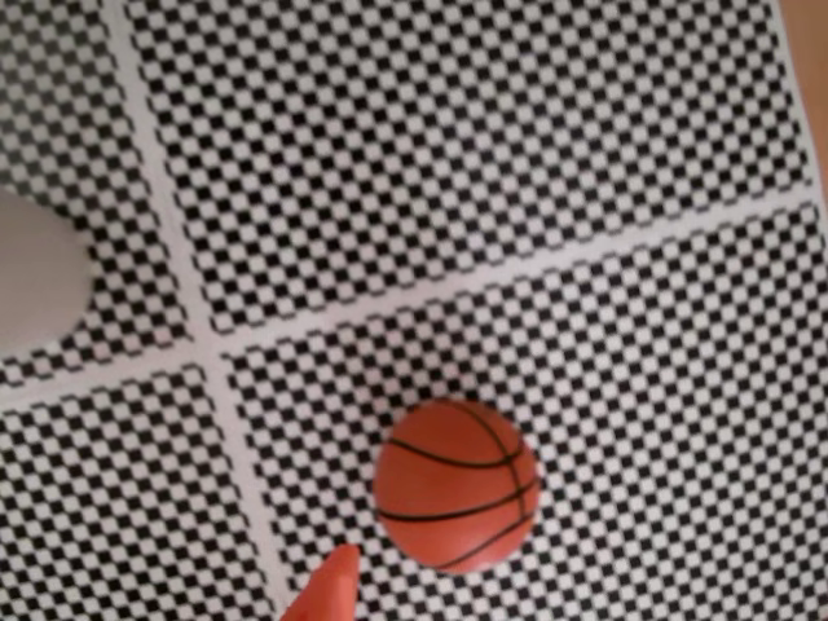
Operator: Can I get the width of the basketball at [456, 481] (mm)?
Robot: Probably around 58 millimeters.
Operator: Please report the distance between the lens and the basketball at [456, 481]. (in mm)
Robot: Somewhere near 157 millimeters.
